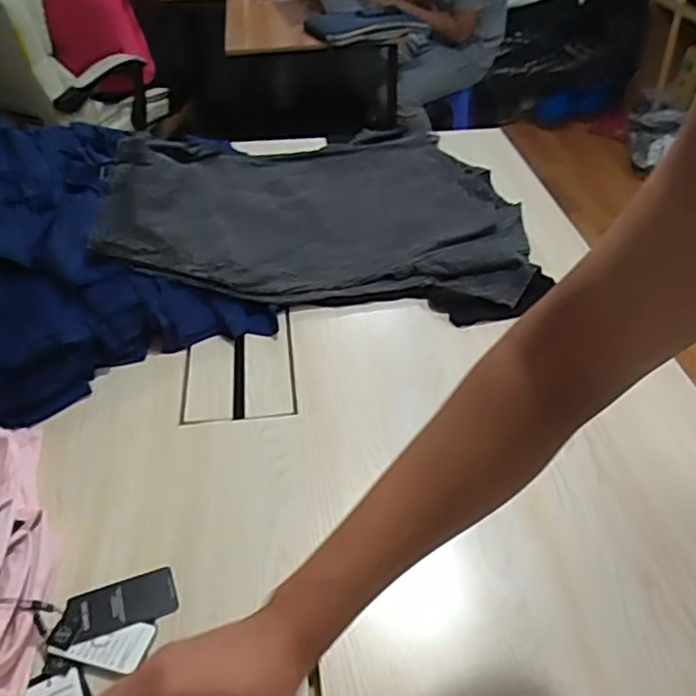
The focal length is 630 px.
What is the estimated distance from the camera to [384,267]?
39.49 inches

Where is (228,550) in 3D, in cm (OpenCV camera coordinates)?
(-12.4, 21.0, 65.3)

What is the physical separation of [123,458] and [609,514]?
0.541 m

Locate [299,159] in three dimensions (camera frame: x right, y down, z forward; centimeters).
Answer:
(-10.1, -39.2, 130.7)

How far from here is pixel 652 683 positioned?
556 mm

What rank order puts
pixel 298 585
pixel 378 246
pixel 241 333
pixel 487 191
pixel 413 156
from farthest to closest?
pixel 413 156 → pixel 487 191 → pixel 378 246 → pixel 241 333 → pixel 298 585

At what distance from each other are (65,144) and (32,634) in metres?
0.838

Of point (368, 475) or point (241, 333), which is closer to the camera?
point (368, 475)

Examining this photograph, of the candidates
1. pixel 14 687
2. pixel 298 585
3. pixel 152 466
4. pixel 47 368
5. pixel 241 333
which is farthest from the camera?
pixel 241 333

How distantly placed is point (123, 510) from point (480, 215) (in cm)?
76.9

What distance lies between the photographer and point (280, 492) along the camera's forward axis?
71.4cm

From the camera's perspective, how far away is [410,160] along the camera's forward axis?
4.247ft

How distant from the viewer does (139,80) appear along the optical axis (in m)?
2.361

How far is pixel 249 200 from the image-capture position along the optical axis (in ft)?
3.798

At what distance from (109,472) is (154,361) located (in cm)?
20.2

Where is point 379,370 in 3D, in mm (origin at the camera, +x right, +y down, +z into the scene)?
(43, 31, 861)

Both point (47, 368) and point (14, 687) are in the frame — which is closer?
point (14, 687)

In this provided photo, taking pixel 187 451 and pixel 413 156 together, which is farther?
pixel 413 156

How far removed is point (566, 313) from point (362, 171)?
94.6 cm

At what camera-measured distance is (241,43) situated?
1.976 meters

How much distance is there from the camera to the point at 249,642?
15.64 inches

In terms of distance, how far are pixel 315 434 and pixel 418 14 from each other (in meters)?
1.791

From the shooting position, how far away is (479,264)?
0.966m
